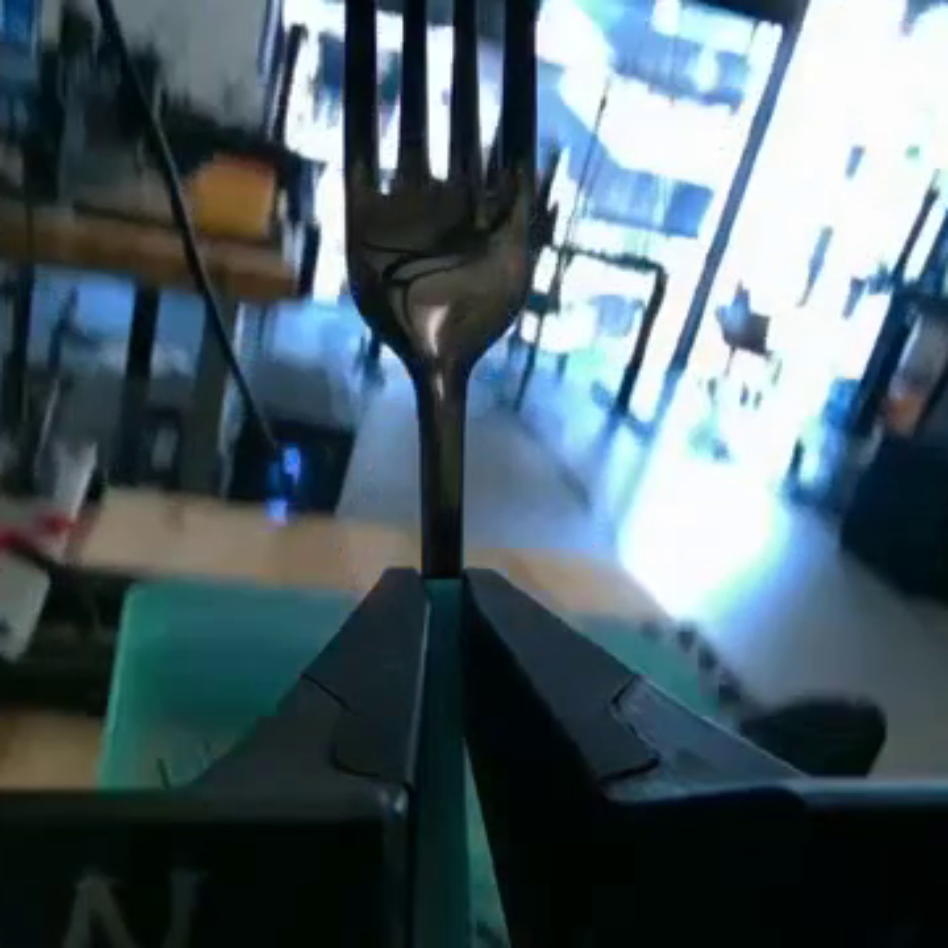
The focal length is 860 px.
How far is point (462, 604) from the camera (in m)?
0.103
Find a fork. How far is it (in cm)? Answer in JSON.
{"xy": [438, 235], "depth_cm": 10.9}
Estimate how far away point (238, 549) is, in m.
0.454
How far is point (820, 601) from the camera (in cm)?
281.4
